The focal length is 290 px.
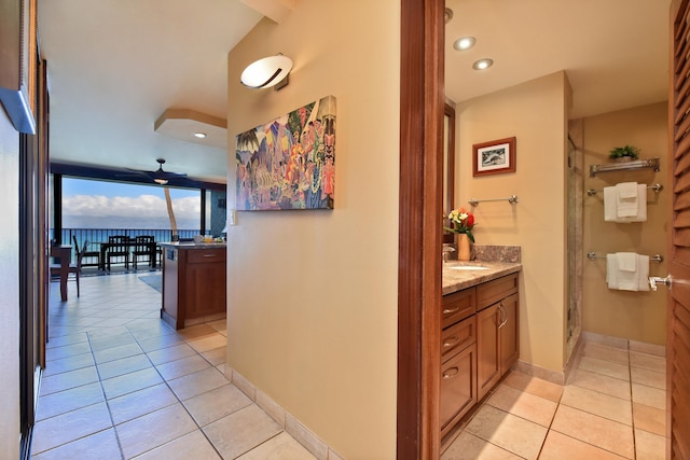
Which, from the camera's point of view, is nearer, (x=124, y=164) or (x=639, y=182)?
(x=639, y=182)

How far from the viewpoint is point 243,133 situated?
1.92 metres

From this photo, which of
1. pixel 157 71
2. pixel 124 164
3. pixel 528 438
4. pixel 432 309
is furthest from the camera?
pixel 124 164

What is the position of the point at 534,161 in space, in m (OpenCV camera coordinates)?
(1.48, -0.54, 2.26)

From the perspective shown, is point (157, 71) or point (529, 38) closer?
point (529, 38)

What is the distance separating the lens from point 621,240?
2816 mm

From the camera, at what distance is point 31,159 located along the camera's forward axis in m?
1.57

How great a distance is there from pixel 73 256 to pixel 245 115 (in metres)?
9.26

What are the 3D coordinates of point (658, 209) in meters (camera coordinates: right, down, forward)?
(2.86, -0.19, 2.65)

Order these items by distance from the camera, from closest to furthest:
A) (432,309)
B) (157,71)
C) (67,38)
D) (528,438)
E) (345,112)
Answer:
(432,309)
(345,112)
(528,438)
(67,38)
(157,71)

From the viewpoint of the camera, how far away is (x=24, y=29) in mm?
711

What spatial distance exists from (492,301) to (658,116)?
2554mm

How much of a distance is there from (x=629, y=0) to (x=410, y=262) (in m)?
1.89

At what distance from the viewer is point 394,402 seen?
1099 millimetres

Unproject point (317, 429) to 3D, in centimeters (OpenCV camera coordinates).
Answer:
(-13, 97, 141)

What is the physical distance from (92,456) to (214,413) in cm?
55

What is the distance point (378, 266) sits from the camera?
1.15 meters

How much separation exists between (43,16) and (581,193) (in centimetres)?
457

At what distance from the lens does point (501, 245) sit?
2.43m

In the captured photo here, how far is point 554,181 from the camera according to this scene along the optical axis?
2.16 metres

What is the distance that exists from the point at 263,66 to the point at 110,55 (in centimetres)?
156

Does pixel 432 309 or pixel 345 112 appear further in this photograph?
pixel 345 112

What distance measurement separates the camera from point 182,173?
727cm
